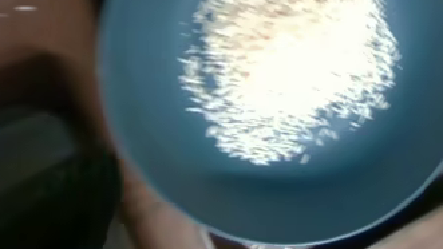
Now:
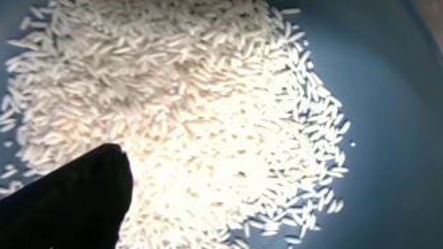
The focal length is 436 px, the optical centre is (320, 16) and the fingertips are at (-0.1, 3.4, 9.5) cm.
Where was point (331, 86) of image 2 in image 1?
[393, 30]
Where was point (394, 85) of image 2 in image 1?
[434, 28]
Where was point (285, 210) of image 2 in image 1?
[353, 102]
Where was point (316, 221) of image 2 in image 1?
[370, 113]
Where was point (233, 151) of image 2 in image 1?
[333, 58]
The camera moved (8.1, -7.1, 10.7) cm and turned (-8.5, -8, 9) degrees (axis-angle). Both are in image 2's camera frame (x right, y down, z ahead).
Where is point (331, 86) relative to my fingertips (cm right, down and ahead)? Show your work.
Match in image 1: (393, 30)
Lens distortion: small
With the camera's turn undone = (393, 30) rotated by (8.5, 8, -9) degrees = (454, -52)
Disparity in y = -52 - 86 = -138 px
Pixels from centre = -52 - 16 = -68 px
Depth = (focal length × move down - pixels from centre × move ahead) / disparity = (436 × (-7.1) - (-68) × 10.7) / (-138) = (-3095.6 - (-727.6)) / (-138) = -2368 / (-138) = 17.2 cm
Right of the camera = (x - centre x) × depth / focal length = (331 - 320) × 17.2 / 436 = 0.4 cm
Down from the camera = (y - centre y) × depth / focal length = (86 - 16) × 17.2 / 436 = 2.8 cm
Offset = (right, down, depth) - fingertips = (0.4, 2.8, 17.2) - (-0.1, 3.4, 9.5) = (0.5, -0.6, 7.7) cm
Between the fingers? no
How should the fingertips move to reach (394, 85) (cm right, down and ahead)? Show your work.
Match in image 1: (434, 28)
Lens distortion: small
With the camera's turn undone = (434, 28) rotated by (8.5, 8, -9) degrees = (499, -62)
Disparity in y = -62 - 85 = -147 px
Pixels from centre = -62 - 16 = -78 px
Depth = (focal length × move down - pixels from centre × move ahead) / disparity = (436 × (-7.1) - (-78) × 10.7) / (-147) = (-3095.6 - (-834.6)) / (-147) = -2261 / (-147) = 15.4 cm
Right of the camera = (x - centre x) × depth / focal length = (394 - 320) × 15.4 / 436 = 2.6 cm
Down from the camera = (y - centre y) × depth / focal length = (85 - 16) × 15.4 / 436 = 2.4 cm
Offset = (right, down, depth) - fingertips = (2.6, 2.4, 15.4) - (-0.1, 3.4, 9.5) = (2.7, -1.0, 5.9) cm
Between the fingers? no
